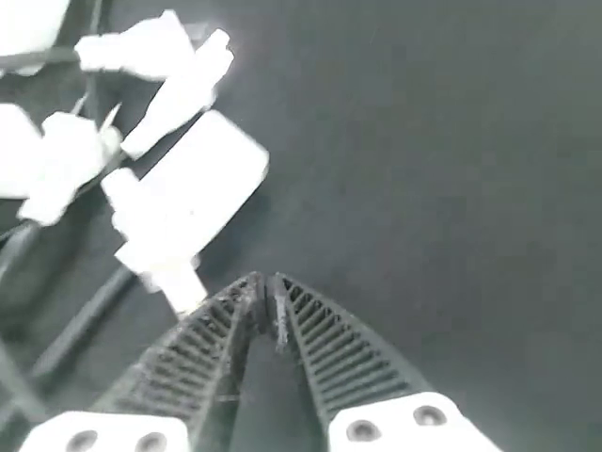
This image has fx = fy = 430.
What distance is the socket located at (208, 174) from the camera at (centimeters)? About 14.6 centimeters
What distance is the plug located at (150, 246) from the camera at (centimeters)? About 14.0 centimeters
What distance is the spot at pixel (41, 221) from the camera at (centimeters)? About 14.3 centimeters
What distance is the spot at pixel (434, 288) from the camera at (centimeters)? About 17.4 centimeters
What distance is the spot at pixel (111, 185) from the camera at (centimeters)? About 14.0 centimeters
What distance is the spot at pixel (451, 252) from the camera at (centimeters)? About 18.1 centimeters
